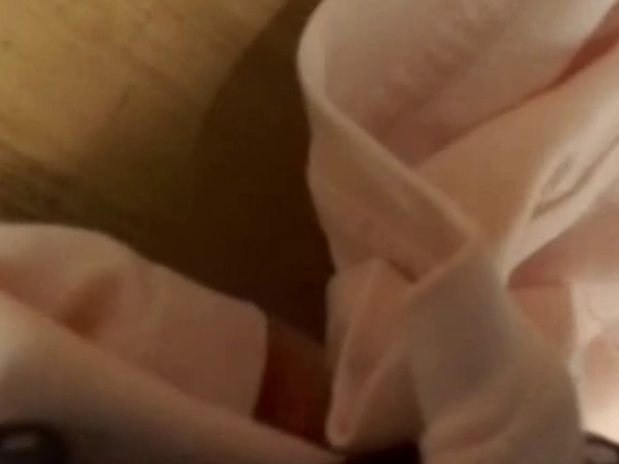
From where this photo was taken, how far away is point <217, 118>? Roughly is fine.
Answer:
19cm
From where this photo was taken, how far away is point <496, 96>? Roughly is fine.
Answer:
18cm
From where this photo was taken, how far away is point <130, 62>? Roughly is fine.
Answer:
19cm
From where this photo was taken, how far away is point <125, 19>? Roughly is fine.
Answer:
18cm
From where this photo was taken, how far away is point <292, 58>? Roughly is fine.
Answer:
19cm
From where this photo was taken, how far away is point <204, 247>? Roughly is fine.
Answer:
20cm
